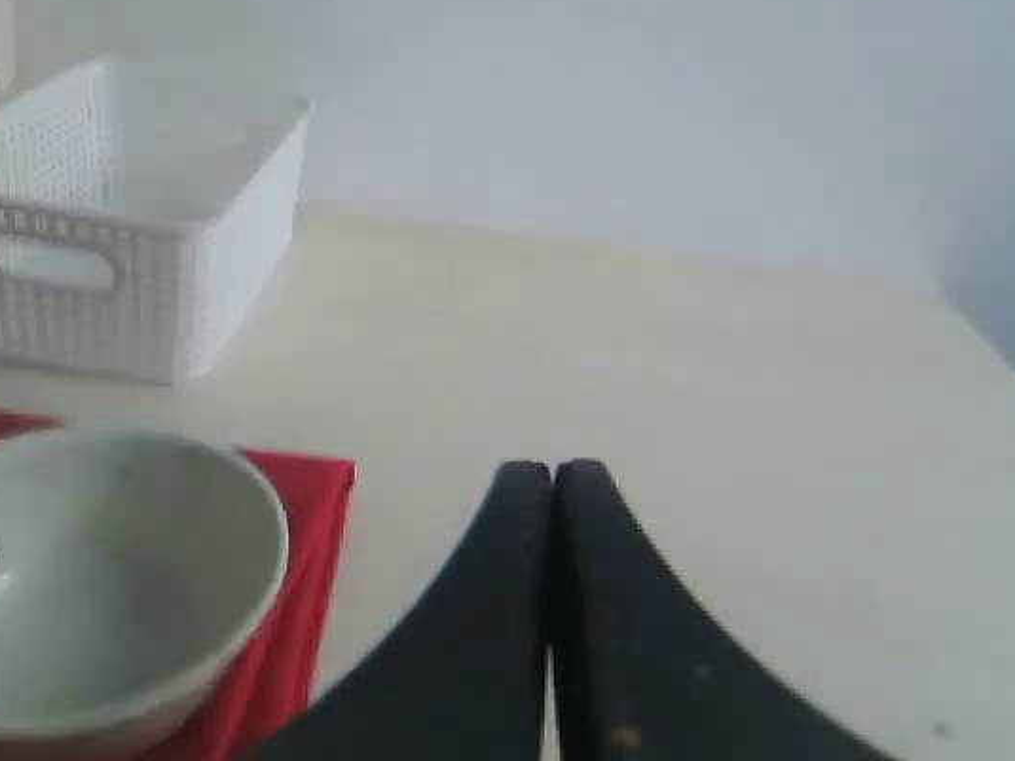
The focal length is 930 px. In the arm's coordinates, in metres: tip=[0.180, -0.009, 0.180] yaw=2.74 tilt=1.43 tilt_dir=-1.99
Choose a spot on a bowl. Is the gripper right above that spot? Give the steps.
Bowl: at (97, 579)
Where the gripper would land: below the image
Offset right in the image ~ -0.134 m
Offset up in the image ~ 0.158 m
Image right, in the arm's axes = (cos(yaw), sin(yaw)) = (cos(2.74), sin(2.74)) = (-0.920, 0.391)
Image up, in the arm's axes = (-sin(yaw), cos(yaw)) = (-0.391, -0.920)
Move = offset right * image right + offset up * image up = -0.134 * (-0.920, 0.391) + 0.158 * (-0.391, -0.920) = (0.062, -0.198) m
New position = tip + move = (0.180, -0.009) + (0.062, -0.198) = (0.242, -0.207) m
Length of the move = sqrt(0.062**2 + (-0.198)**2) = 0.207 m
Lined up (within 0.02 m)? 0.207 >= 0.02, so no
